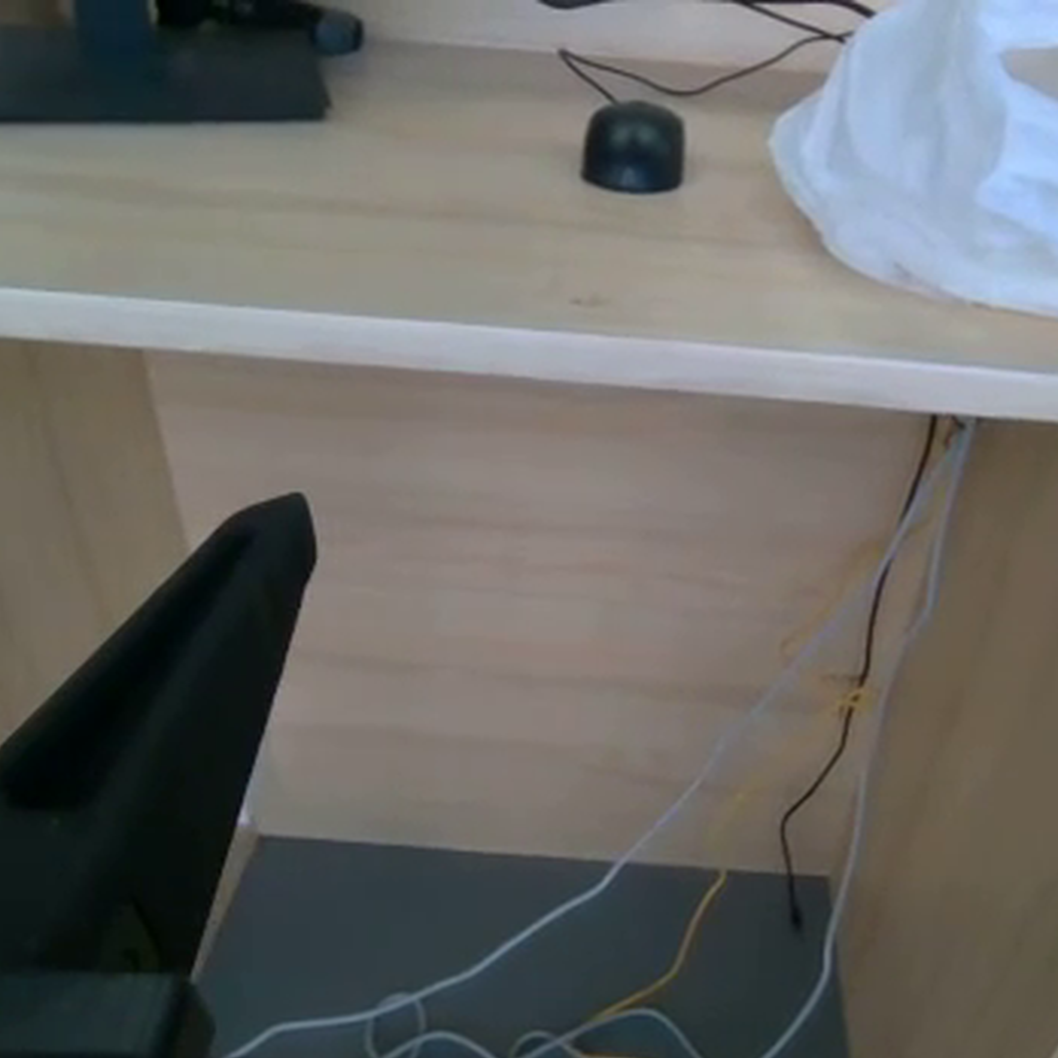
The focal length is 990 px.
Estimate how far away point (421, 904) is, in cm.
130.1
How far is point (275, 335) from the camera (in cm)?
33.1
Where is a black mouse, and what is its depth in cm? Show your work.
Pixel: (633, 150)
Edge pixels: (585, 147), (682, 147)
Apparent span = 682 - 585 = 97 px
Actual span ≈ 5.0 cm
Depth = focal length × actual span / apparent span = 990 × 5.0 / 97 = 51.0 cm
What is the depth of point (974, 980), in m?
0.858
